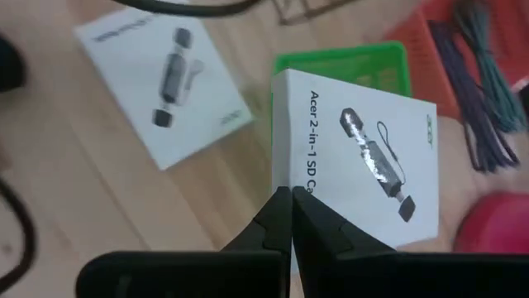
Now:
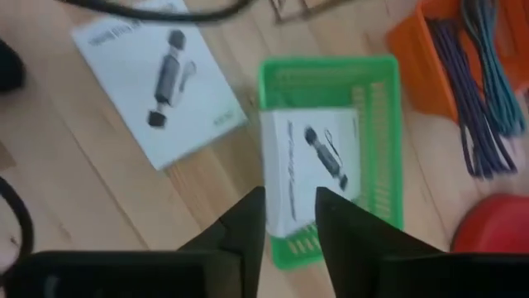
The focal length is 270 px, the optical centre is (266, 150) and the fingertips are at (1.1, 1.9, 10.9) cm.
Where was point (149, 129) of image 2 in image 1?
[154, 128]
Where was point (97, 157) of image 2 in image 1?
[100, 158]
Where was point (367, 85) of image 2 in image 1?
[375, 73]
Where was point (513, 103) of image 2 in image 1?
[512, 100]
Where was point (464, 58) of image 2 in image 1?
[461, 59]
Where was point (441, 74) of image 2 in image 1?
[444, 72]
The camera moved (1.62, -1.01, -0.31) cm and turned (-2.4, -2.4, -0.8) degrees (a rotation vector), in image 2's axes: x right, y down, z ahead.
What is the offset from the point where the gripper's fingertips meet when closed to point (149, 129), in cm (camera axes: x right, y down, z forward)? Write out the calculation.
Match in image 1: (154, 128)
Lens distortion: small
Without the rotation = (154, 128) rotated by (2.4, 2.4, 0.8) degrees = (167, 116)
Shift in x = 167 - 149 = 18 px
Pixels from centre = 167 - 266 = -99 px
Depth = (focal length * move right - pixels from centre * move ahead) / shift = (270 * 1.62 - (-99) * (-0.31)) / 18 = (437.4 - 30.69) / 18 = 406.71 / 18 = 22.6 cm
Right of the camera = (x - centre x) * depth / focal length = (149 - 266) * 22.6 / 270 = -9.8 cm
Down from the camera = (y - centre y) * depth / focal length = (129 - 150) * 22.6 / 270 = -1.8 cm
From the fingertips = (right, down, depth) - fingertips = (-9.8, -1.8, 22.6) - (1.1, 1.9, 10.9) = (-10.9, -3.7, 11.7) cm
Would the fingertips close on that exact spot? no
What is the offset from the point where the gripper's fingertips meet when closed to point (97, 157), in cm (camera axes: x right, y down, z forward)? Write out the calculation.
Match in image 1: (100, 158)
Lens distortion: small
Without the rotation = (100, 158) rotated by (2.4, 2.4, 0.8) degrees = (115, 144)
Shift in x = 115 - 97 = 18 px
Pixels from centre = 115 - 266 = -151 px
Depth = (focal length * move right - pixels from centre * move ahead) / shift = (270 * 1.62 - (-151) * (-0.31)) / 18 = (437.4 - 46.81) / 18 = 390.59 / 18 = 21.7 cm
Right of the camera = (x - centre x) * depth / focal length = (97 - 266) * 21.7 / 270 = -13.6 cm
Down from the camera = (y - centre y) * depth / focal length = (157 - 150) * 21.7 / 270 = 0.6 cm
From the fingertips = (right, down, depth) - fingertips = (-13.6, 0.6, 21.7) - (1.1, 1.9, 10.9) = (-14.7, -1.3, 10.8) cm
Would the fingertips close on that exact spot? no
